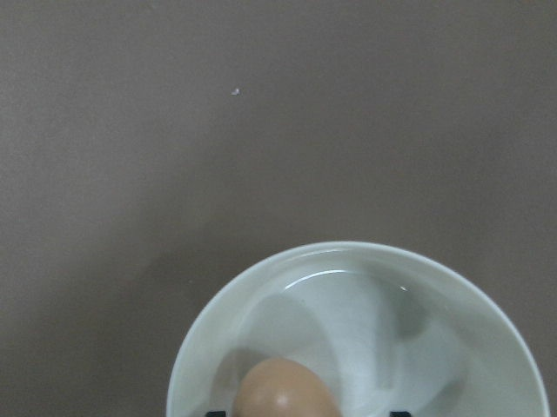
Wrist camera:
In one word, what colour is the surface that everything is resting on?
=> Grey
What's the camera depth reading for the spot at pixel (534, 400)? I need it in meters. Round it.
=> 0.14
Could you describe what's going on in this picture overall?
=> A white bowl sits on a plain, dark greyish surface, partly cut off by the bottom of the photo. Inside it is a rounded, orange-tan object that looks like an egg, with the dark tips of what seems to be a gripper just showing on either side of it. The rest of the surface is mostly bare apart from a tiny pale speck.
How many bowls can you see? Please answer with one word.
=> One
